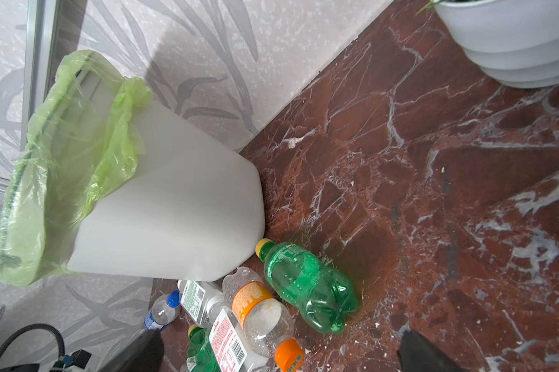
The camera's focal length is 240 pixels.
(1) Could the gripper sweep through the whole left half of the photo and hit the light green bag at (78,160)?
Solution: yes
(2) Which way should the gripper drift, right or left, to steer clear of the light green bag at (78,160)?
Solution: right
